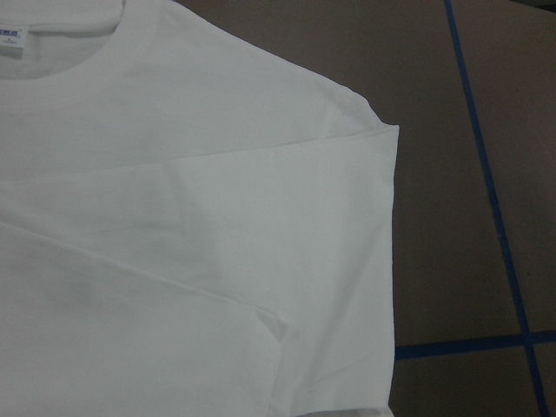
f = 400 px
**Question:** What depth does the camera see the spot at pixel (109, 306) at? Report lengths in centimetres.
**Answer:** 25.4

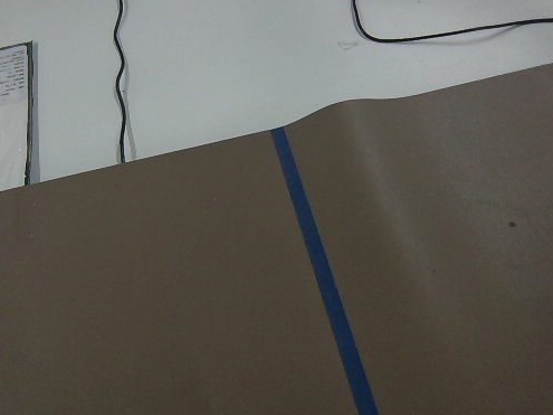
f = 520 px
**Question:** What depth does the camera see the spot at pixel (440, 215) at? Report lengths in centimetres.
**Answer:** 33.4

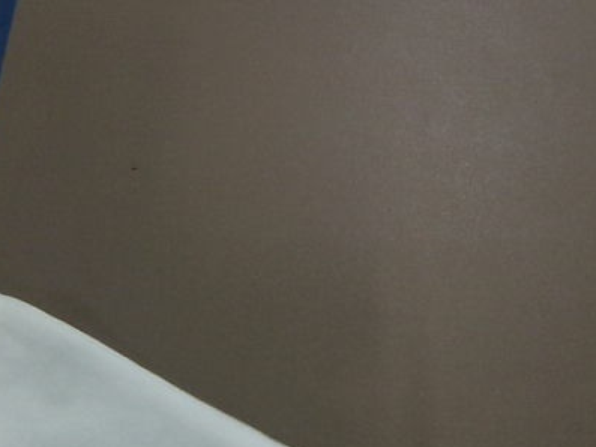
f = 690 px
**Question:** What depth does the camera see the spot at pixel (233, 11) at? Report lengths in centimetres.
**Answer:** 35.6

